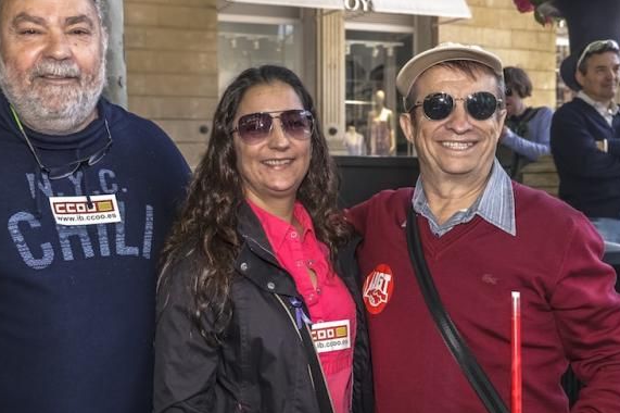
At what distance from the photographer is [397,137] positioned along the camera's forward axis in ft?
41.3

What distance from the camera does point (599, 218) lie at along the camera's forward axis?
15.1 ft

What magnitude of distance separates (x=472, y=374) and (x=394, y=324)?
212 mm

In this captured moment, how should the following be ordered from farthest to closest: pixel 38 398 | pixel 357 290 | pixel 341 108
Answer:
pixel 341 108 → pixel 357 290 → pixel 38 398

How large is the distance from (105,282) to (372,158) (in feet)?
6.04

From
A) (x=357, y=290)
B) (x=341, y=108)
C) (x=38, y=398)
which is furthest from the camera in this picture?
(x=341, y=108)

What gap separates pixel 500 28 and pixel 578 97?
844 centimetres

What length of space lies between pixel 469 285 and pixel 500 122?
41 cm

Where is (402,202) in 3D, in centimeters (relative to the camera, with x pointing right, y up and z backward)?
(23, 1, -210)

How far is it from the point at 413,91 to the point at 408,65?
65 millimetres

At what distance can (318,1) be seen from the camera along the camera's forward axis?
33.5 ft

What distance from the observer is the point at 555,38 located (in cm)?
1318

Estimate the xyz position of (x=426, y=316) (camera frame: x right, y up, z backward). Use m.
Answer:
(0.27, -0.25, -1.88)

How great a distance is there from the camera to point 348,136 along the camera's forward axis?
12263mm

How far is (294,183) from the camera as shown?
1.99 metres

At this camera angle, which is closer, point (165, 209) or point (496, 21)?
point (165, 209)

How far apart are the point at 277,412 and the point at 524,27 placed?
1208cm

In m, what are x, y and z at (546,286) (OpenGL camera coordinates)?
(0.52, -0.17, -1.81)

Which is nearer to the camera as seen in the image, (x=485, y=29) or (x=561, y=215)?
(x=561, y=215)

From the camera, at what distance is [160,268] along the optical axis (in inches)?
73.1

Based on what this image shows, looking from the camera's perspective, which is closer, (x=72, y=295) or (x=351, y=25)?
(x=72, y=295)

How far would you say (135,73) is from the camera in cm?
1075

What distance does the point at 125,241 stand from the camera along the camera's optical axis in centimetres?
183
